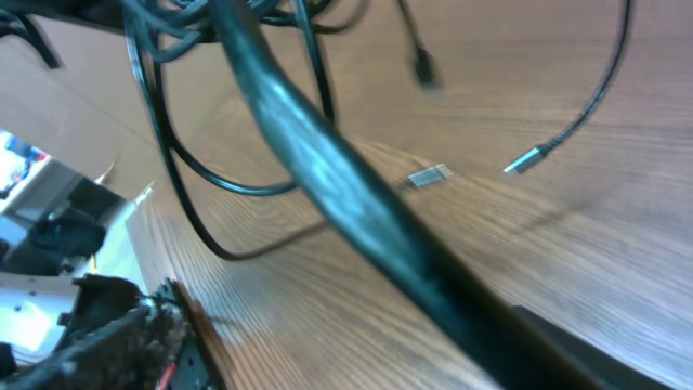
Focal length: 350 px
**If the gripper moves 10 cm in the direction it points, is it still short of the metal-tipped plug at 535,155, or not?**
Yes

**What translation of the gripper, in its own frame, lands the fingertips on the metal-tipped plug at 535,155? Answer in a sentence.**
You'd move 19.6 cm to the right, 4.3 cm down and 27.4 cm forward.

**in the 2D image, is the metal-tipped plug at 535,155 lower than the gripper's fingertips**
No.

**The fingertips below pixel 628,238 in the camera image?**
Yes.

